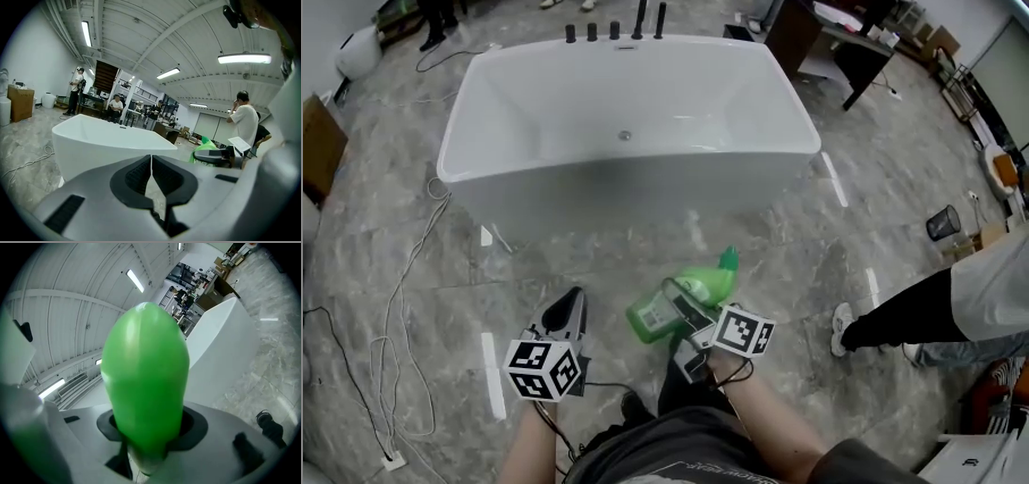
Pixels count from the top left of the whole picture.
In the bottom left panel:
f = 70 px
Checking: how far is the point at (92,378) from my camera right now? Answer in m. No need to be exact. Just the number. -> 2.94
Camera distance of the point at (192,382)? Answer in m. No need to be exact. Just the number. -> 0.59
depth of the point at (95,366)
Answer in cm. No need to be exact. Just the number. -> 280
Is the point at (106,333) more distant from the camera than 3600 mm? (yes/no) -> No.
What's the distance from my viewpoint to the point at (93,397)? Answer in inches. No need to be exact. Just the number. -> 92
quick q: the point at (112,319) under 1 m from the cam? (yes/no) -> No.
